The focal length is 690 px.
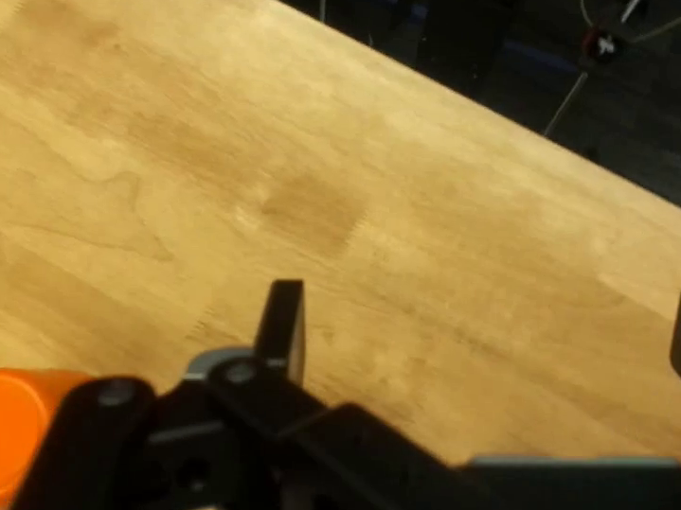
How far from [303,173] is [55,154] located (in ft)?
0.501

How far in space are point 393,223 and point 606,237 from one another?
0.133 m

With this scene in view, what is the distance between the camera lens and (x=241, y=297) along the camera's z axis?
0.409 metres

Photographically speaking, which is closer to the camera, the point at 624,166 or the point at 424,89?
the point at 424,89

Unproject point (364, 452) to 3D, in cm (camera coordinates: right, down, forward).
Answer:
(0.3, 2.5, 9.0)

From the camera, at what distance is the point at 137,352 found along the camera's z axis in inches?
15.67

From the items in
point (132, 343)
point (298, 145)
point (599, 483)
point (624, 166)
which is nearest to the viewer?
point (599, 483)

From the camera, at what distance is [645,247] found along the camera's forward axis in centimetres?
42.8

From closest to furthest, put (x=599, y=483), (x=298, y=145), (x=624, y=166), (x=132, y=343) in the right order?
1. (x=599, y=483)
2. (x=132, y=343)
3. (x=298, y=145)
4. (x=624, y=166)

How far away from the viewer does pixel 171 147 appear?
1.425ft

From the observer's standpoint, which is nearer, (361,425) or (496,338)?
(361,425)

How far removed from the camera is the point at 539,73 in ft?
4.421

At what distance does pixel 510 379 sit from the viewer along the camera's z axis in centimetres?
40.2

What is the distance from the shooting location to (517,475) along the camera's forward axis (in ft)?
0.324

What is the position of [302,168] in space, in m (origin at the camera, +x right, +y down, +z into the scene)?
(-0.024, -0.054, 0.434)

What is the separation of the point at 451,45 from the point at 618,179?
0.326 meters

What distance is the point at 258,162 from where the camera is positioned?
1.423 ft

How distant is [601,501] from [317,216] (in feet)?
1.126

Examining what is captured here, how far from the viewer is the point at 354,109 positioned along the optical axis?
44.7 centimetres

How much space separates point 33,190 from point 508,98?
1.077 meters

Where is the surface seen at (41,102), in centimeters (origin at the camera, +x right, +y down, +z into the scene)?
(-18.9, -9.7, 44.0)

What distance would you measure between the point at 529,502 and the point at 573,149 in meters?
1.300
